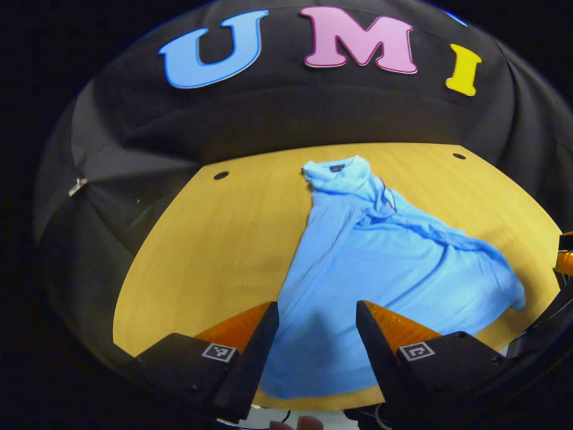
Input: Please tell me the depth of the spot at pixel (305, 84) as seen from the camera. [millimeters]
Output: approximately 415 mm
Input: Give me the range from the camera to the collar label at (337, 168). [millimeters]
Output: approximately 458 mm
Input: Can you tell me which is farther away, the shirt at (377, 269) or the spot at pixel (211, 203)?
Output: the spot at pixel (211, 203)
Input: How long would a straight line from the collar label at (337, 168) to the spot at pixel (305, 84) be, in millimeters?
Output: approximately 295 mm
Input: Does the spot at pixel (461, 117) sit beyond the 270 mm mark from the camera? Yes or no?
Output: yes
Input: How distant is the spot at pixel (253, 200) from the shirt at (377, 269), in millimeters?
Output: approximately 301 mm
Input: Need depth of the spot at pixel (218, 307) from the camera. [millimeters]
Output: approximately 217 mm
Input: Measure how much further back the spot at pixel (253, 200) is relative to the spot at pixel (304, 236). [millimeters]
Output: approximately 137 mm
